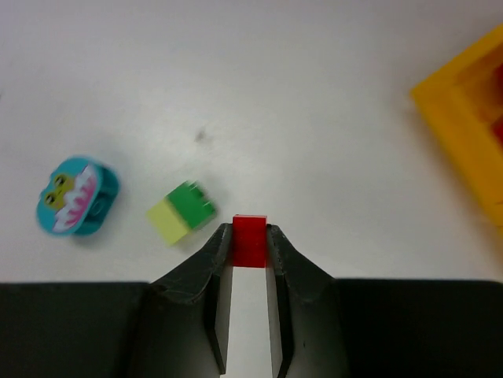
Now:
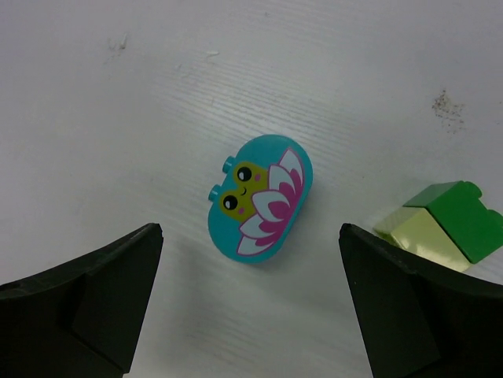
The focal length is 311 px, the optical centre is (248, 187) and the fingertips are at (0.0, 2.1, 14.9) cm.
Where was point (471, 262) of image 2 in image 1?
[189, 229]
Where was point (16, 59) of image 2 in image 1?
out of view
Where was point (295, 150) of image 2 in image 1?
[93, 166]
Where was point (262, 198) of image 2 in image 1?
[70, 195]
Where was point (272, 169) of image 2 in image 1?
[77, 177]
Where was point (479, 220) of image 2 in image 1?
[192, 203]
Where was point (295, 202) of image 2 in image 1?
[90, 197]
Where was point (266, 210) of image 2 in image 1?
[72, 202]
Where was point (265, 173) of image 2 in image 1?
[73, 180]
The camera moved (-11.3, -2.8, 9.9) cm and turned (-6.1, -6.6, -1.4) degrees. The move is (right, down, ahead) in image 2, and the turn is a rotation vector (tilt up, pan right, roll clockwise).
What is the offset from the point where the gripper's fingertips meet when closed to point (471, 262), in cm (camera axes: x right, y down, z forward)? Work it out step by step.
Same point in image 1: (189, 229)
Lens distortion: small
Corrected for the turn = (189, 229) rotated by (6.1, 6.6, 1.4) degrees = (225, 194)
Disparity in x = 225 - 471 = -246 px
Pixels from centre = 225 - 248 = -23 px
Depth = (focal length * move right - pixels from centre * move ahead) / disparity = (311 * (-11.3) - (-23) * 9.9) / (-246) = (-3514.3 - (-227.7)) / (-246) = -3286.6 / (-246) = 13.4 cm
Right of the camera: about 9.8 cm
Down from the camera: about 3.2 cm
From the fingertips = (right, down, depth) - fingertips = (9.8, 3.2, 13.4) - (0.0, 2.1, 14.9) = (9.8, 1.1, -1.5) cm
Is that point where the fingertips would close? no
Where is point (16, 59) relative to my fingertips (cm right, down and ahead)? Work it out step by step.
Same point in image 1: out of view, so can't triangulate
Estimated depth: about 20.4 cm
Right of the camera: about -15.5 cm
Down from the camera: about -8.5 cm
From the fingertips = (right, down, depth) - fingertips = (-15.5, -8.5, 20.4) - (0.0, 2.1, 14.9) = (-15.5, -10.6, 5.5) cm
Is that point where the fingertips would close? no
